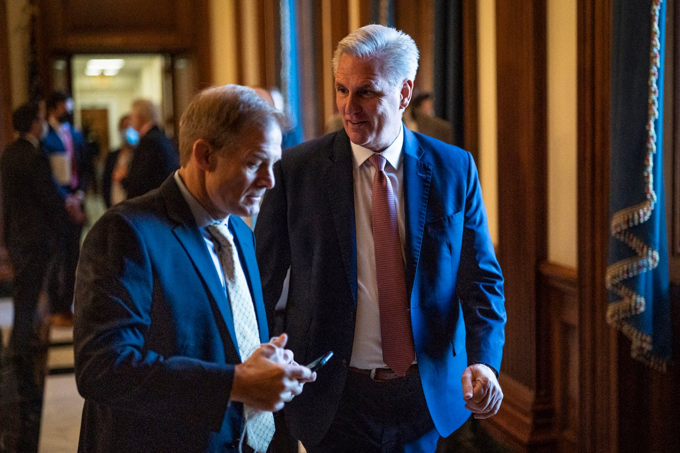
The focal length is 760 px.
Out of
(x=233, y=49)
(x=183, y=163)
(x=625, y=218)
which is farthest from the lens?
(x=233, y=49)

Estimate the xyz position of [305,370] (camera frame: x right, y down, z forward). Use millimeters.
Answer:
(-62, 260, 1368)

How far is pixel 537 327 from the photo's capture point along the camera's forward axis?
3443 mm

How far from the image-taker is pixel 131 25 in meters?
10.3

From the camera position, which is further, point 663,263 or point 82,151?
point 82,151

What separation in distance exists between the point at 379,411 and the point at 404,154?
0.68 m

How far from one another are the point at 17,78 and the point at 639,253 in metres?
8.61

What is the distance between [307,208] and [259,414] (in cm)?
62

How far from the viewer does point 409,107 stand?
5.47 m

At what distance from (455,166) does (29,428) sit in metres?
3.24

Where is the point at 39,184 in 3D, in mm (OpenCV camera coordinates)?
(-2215, -314, 5605)

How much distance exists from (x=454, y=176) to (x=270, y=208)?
1.66 feet

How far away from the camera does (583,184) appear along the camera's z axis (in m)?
2.89

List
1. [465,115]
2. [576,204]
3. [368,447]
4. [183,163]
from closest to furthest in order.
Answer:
1. [183,163]
2. [368,447]
3. [576,204]
4. [465,115]

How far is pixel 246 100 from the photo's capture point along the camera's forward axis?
56.6 inches

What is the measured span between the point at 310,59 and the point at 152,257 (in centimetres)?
720

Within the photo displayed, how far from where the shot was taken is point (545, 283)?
3.42 metres

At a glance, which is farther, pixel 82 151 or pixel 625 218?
pixel 82 151

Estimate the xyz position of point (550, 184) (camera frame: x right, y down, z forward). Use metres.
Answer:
(0.94, -0.18, 3.38)

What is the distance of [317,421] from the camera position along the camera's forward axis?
2.02 m

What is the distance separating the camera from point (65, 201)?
611 cm

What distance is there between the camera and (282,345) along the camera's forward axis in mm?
1417
